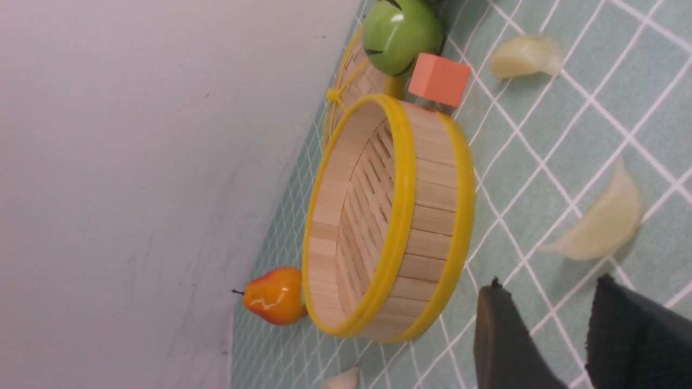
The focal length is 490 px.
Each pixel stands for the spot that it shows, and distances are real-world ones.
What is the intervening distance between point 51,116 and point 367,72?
541 millimetres

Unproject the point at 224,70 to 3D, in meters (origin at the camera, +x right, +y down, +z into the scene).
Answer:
(-0.209, -0.210, 0.775)

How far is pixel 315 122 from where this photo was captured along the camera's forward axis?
2.743ft

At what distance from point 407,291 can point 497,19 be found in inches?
9.05

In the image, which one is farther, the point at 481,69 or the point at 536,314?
the point at 481,69

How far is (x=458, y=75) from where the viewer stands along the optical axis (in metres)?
0.419

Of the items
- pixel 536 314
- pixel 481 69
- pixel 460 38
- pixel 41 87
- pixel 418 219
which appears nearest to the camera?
pixel 536 314

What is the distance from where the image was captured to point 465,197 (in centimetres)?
37.7

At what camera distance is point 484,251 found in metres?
0.358

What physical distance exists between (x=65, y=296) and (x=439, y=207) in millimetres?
984

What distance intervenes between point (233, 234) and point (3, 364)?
25.94 inches

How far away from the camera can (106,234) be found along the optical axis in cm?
96.0

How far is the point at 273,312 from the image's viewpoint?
0.658 meters

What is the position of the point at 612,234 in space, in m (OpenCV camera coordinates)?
(0.126, 0.015, 0.243)

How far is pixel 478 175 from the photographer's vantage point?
38.1 centimetres

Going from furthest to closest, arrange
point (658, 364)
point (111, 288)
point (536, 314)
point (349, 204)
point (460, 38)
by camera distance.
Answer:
point (111, 288)
point (349, 204)
point (460, 38)
point (536, 314)
point (658, 364)

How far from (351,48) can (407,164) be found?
30.9cm

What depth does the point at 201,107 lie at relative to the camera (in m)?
0.813

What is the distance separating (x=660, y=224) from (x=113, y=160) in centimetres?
84.1

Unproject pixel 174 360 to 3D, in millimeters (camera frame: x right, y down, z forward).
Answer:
(-470, 407, 1277)

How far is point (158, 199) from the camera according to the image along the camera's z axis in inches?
36.48

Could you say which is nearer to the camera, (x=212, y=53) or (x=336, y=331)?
(x=336, y=331)
